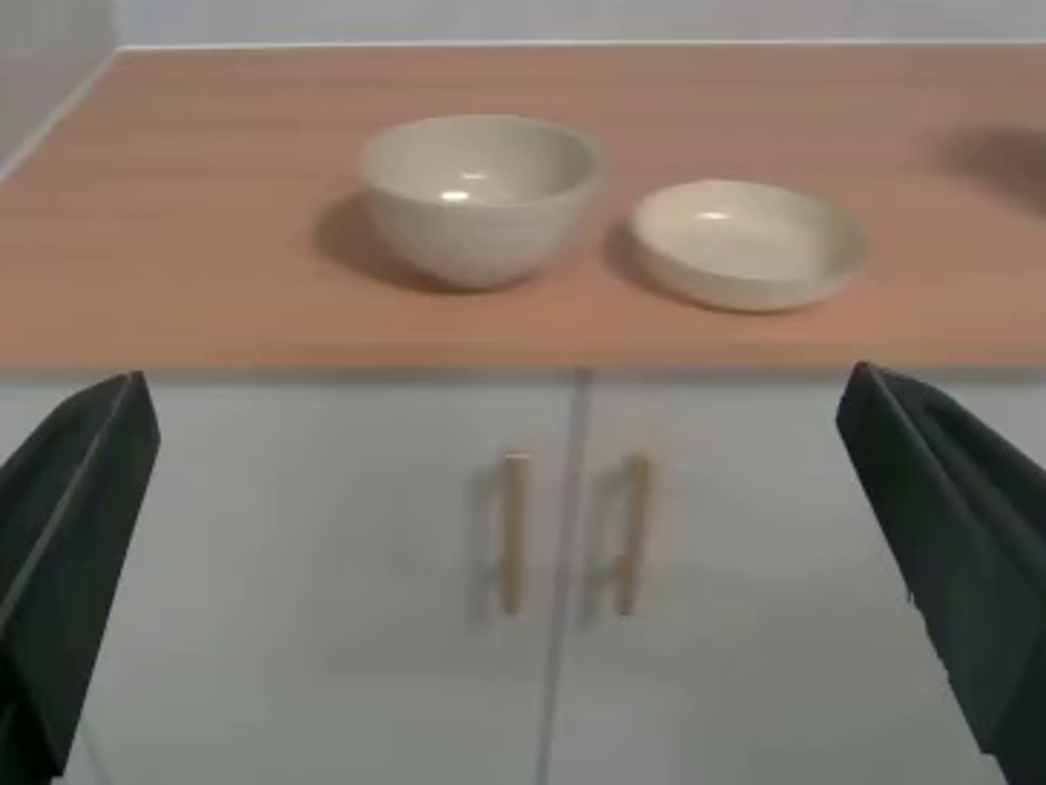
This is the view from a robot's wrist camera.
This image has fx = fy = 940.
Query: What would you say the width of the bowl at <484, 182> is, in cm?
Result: 12.3 centimeters
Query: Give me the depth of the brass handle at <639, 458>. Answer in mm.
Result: 582 millimeters
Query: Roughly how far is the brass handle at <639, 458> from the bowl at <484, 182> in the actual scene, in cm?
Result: 20.5 centimeters
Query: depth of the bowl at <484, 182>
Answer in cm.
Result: 61.2 centimeters
